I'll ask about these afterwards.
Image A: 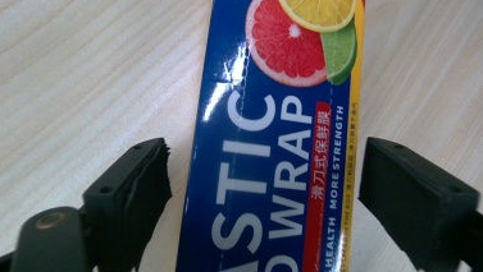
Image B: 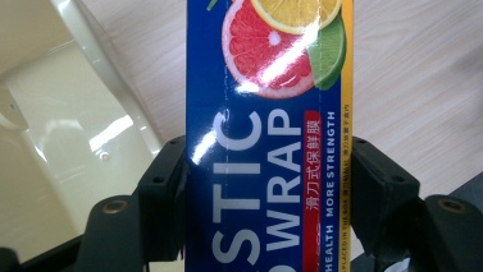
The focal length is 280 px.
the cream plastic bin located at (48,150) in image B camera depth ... 32 centimetres
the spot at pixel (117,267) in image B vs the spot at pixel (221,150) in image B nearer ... the spot at pixel (117,267) in image B
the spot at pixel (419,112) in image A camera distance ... 16 centimetres
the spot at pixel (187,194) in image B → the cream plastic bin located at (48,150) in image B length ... 32 centimetres
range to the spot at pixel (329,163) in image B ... 9 centimetres
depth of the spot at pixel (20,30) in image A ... 12 centimetres
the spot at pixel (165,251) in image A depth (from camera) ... 12 centimetres
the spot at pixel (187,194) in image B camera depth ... 9 centimetres
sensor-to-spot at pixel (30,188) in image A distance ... 11 centimetres
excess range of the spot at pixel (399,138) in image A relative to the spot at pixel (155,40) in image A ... 2 centimetres
